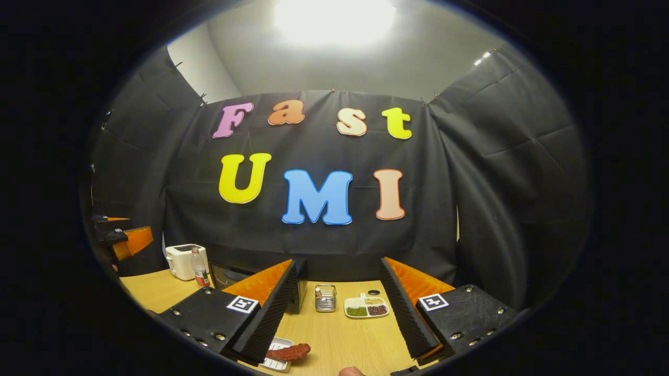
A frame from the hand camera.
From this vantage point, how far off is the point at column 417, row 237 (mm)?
777 millimetres
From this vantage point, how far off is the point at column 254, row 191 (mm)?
805 millimetres
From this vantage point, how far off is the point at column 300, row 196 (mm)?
811 millimetres
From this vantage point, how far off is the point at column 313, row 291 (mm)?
615 millimetres
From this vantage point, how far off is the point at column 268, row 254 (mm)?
752 millimetres
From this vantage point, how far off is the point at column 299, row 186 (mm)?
821 millimetres
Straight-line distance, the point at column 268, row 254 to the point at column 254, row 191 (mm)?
376 millimetres
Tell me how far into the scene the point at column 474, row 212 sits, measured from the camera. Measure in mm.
609 millimetres
